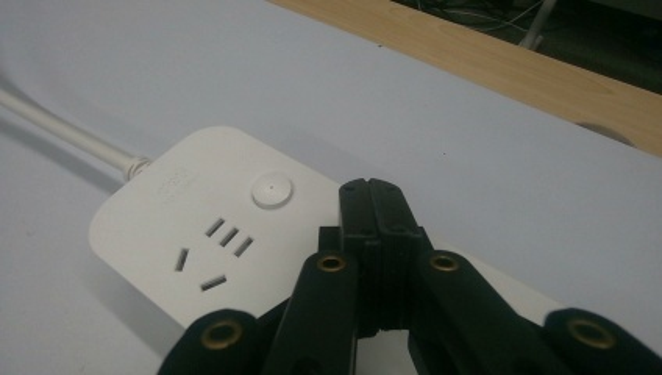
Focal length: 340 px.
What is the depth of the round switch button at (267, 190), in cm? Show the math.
Physical size ≈ 1.4 cm
Endpoints: (252, 190), (291, 190)
Apparent size = 291 − 252 = 39 px
Depth = focal length × physical size ÷ apparent size = 340 × 1.4 ÷ 39 = 12.2 cm
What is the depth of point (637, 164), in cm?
17.6
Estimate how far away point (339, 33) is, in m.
0.238
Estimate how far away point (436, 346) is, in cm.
6.4
